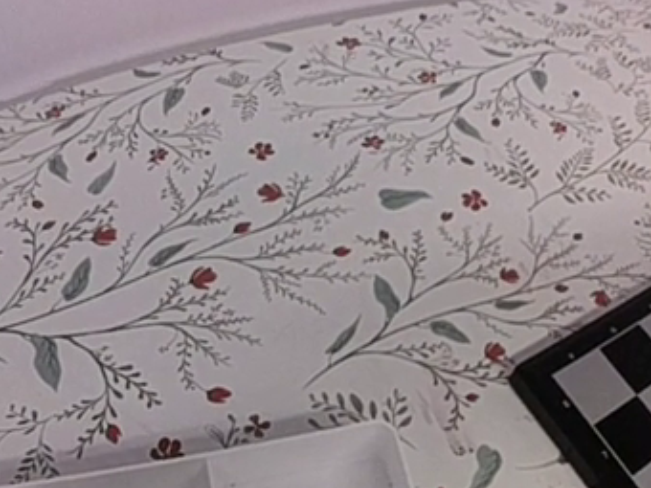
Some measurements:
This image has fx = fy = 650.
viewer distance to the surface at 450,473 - 29 cm
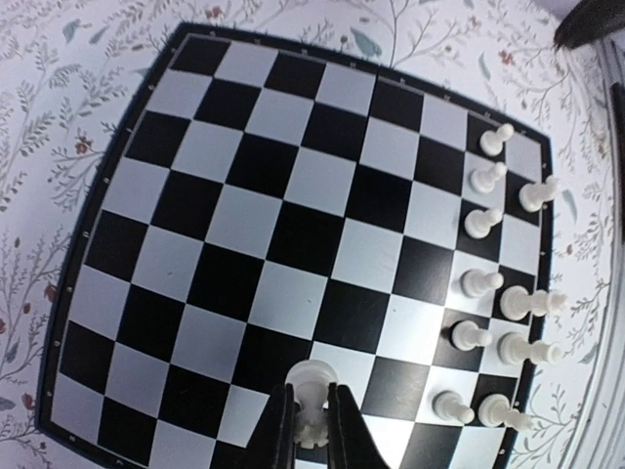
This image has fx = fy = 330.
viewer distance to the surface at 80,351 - 14 cm
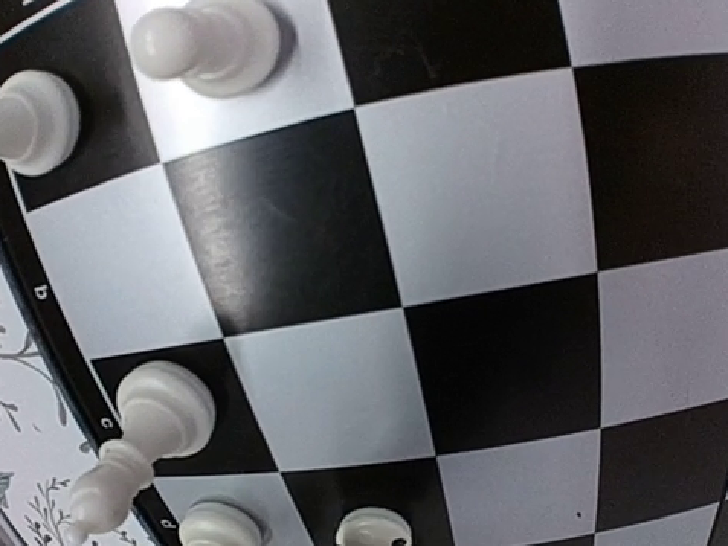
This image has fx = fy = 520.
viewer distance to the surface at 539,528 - 10 cm
